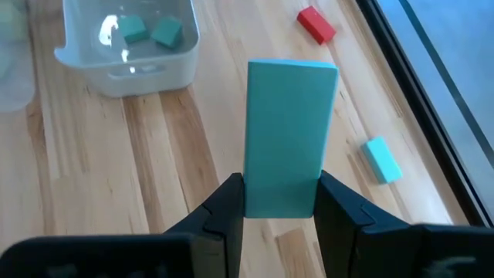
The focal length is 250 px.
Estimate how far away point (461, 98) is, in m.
1.59
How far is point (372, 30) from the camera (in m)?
0.43
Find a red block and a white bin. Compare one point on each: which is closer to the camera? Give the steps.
Red block: pixel (312, 22), depth ≈ 39.3 cm
White bin: pixel (137, 69), depth ≈ 26.9 cm
Comparison: 26.9 < 39.3
Closer: white bin
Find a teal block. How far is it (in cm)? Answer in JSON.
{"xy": [290, 85], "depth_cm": 8.0}
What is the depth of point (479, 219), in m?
0.34
